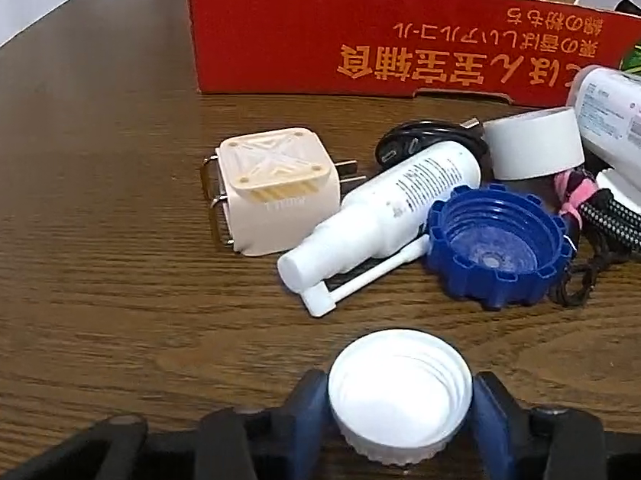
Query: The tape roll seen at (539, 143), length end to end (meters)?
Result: 0.041 m
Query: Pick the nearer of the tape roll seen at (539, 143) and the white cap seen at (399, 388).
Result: the white cap
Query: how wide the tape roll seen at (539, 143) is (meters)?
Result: 0.028 m
